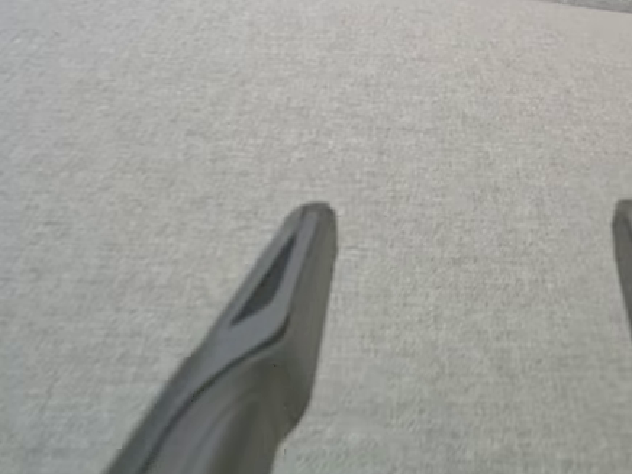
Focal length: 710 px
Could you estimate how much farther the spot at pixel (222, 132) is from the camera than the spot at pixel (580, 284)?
5.7 centimeters.

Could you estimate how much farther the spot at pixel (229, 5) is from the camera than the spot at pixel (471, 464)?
19.2 centimeters.

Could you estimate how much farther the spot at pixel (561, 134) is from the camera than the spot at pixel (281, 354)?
18.3 centimeters.

